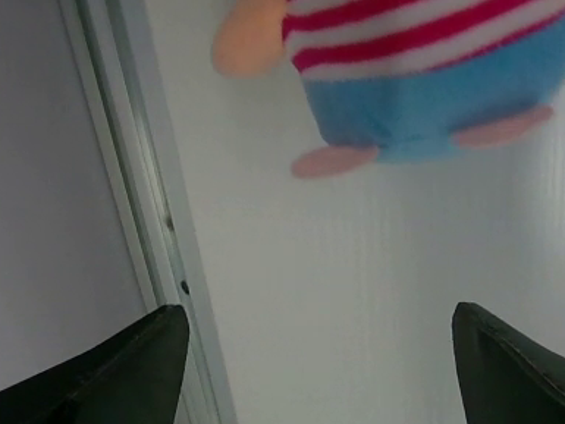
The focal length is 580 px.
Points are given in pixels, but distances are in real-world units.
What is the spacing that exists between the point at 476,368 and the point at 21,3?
0.867 ft

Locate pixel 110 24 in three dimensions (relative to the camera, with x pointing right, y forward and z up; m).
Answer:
(-0.080, 0.276, 0.087)

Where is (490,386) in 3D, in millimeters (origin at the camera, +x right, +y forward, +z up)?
(42, 111, -35)

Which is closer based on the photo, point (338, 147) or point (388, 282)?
point (338, 147)

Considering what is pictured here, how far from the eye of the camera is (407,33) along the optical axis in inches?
6.11

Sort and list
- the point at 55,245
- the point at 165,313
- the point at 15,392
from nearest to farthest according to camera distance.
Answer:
the point at 15,392
the point at 165,313
the point at 55,245

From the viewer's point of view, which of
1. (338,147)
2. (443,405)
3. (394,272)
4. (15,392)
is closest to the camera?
(15,392)

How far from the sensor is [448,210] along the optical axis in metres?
0.24

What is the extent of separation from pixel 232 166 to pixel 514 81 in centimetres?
14.4

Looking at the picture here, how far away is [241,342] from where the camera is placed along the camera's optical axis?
0.32 metres

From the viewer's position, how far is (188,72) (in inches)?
10.20

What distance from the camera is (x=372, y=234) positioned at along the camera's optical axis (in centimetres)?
26.2

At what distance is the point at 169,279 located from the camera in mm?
334

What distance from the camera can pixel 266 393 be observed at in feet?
1.07

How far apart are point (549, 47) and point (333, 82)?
0.203 ft

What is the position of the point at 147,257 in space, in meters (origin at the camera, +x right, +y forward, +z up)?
(-0.078, 0.338, -0.027)

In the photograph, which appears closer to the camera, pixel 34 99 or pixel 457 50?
pixel 457 50

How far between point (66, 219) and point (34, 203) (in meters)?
0.02

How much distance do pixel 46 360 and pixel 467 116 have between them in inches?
10.33

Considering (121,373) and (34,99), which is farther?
(34,99)

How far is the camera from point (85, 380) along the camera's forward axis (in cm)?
9.3

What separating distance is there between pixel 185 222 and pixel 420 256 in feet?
0.40

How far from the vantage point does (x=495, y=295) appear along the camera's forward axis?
254mm
